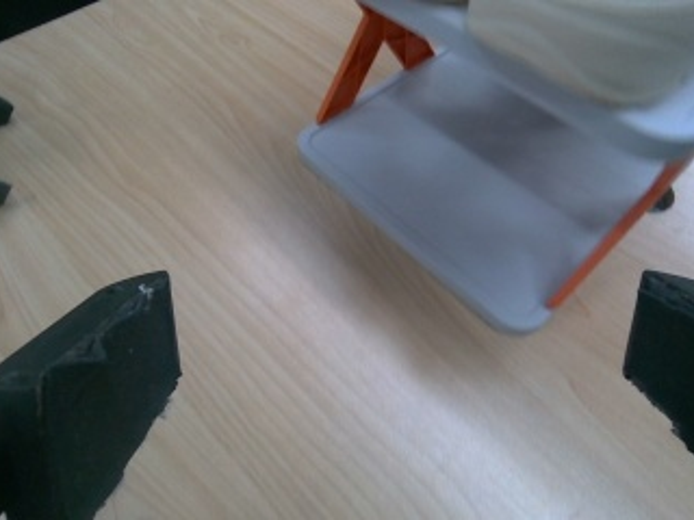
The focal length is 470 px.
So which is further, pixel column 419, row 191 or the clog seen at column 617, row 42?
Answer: pixel column 419, row 191
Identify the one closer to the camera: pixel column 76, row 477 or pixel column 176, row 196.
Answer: pixel column 76, row 477
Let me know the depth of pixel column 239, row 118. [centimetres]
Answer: about 42.3cm
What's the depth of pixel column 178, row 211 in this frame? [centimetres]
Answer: about 37.0cm
